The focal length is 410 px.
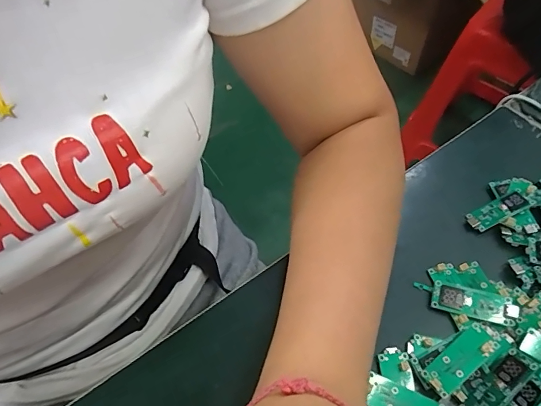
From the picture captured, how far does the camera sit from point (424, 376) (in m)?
0.233

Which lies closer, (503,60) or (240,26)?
(240,26)

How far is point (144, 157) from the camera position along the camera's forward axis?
0.605ft

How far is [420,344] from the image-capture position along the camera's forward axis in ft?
0.813

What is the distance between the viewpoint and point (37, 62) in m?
0.154

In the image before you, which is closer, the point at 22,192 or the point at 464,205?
the point at 22,192

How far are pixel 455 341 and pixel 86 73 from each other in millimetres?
242

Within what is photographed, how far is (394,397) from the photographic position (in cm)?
22.9

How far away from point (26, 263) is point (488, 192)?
0.316 meters

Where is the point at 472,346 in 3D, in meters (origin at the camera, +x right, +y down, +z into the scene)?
(0.121, 0.086, 0.236)

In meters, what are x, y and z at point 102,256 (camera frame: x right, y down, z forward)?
(-0.111, 0.036, 0.273)

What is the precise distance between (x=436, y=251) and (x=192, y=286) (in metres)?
0.220

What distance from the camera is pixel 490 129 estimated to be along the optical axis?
0.368 m

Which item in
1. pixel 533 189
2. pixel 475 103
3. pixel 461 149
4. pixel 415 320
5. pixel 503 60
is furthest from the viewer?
pixel 475 103

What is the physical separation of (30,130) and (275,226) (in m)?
0.389

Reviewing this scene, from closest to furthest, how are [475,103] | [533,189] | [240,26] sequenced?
[240,26] → [533,189] → [475,103]

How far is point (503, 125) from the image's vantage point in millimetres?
371

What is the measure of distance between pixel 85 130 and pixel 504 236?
281 mm

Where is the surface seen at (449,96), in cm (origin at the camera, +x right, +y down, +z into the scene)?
(45.5, -27.0, 100.8)

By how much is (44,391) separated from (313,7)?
0.343 meters

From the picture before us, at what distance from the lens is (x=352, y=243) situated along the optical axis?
221 millimetres

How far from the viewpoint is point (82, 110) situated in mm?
166

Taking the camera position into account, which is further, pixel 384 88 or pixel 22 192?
pixel 384 88
